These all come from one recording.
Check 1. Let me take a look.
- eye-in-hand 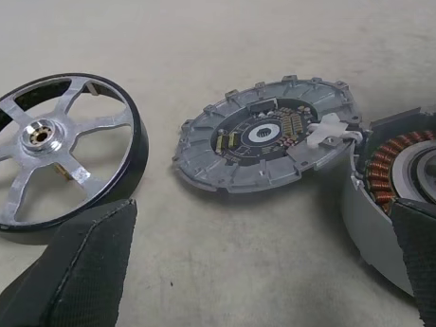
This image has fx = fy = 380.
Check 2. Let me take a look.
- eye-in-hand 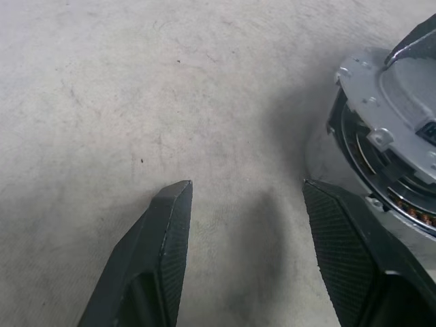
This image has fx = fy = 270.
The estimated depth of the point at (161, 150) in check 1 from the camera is 19.1 cm.
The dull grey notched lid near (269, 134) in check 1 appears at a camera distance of 17.0 cm.
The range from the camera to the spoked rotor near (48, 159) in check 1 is 16.5 cm.
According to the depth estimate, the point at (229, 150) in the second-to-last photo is 17.0 cm from the camera.
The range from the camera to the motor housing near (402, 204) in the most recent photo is 8.3 cm.
